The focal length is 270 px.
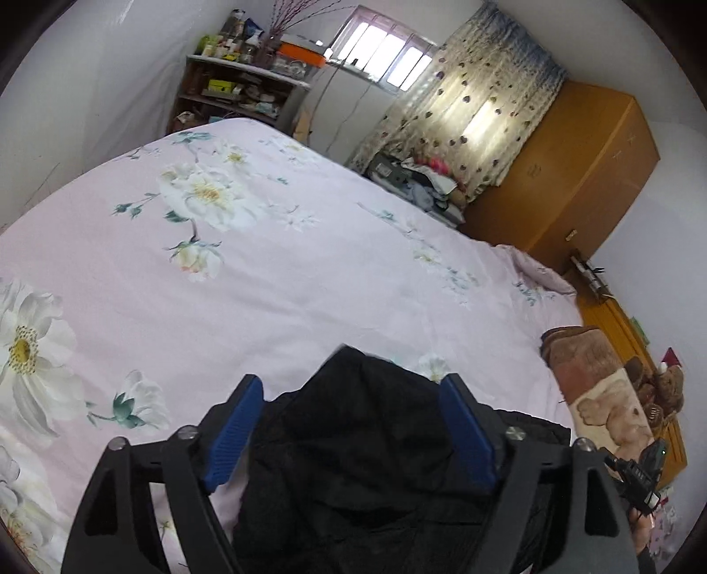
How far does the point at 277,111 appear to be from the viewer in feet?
3.818

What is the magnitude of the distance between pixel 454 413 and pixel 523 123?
2.127m

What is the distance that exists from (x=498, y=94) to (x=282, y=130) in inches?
58.63

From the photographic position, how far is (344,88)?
53.64 inches

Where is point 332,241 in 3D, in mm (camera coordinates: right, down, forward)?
(-34, -126, 542)

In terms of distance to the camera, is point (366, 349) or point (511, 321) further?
point (511, 321)

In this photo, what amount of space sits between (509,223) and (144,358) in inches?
71.37

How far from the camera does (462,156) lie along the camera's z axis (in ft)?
5.292

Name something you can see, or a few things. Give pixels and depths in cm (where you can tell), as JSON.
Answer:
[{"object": "black garment", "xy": [363, 446]}, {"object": "bed", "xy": [274, 282], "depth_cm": 38.4}, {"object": "window", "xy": [384, 60]}]

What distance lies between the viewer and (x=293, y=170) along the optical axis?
70.0 centimetres

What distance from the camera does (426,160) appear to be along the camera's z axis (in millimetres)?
1502

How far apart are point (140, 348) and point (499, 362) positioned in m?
0.699

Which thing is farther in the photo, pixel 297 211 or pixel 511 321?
pixel 511 321

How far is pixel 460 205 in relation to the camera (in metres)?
1.672

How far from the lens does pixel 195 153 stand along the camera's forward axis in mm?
447

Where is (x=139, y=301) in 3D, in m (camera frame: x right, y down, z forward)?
(-0.232, -0.002, 0.236)

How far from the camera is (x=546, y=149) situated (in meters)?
1.194

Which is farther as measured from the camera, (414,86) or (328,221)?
(414,86)
